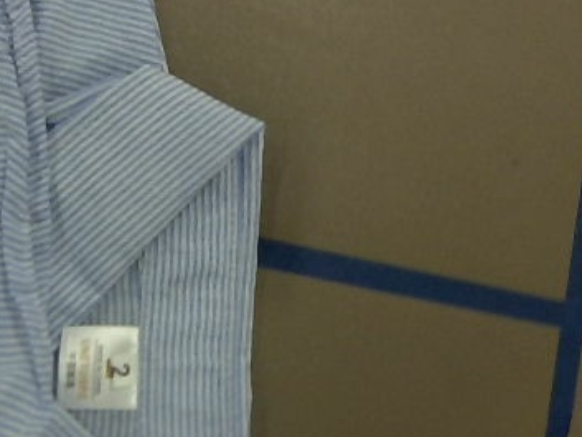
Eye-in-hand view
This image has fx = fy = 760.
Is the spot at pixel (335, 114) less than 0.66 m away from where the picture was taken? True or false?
True.
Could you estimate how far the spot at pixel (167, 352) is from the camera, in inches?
The spot at pixel (167, 352) sits about 9.4 in away.
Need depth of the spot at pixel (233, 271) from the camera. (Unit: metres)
0.242 m.
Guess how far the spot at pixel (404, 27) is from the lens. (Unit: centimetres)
Looks like 27.7 cm.
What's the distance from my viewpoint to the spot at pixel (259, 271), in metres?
Approximately 0.258 m.
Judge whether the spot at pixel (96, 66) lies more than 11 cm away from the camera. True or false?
True.
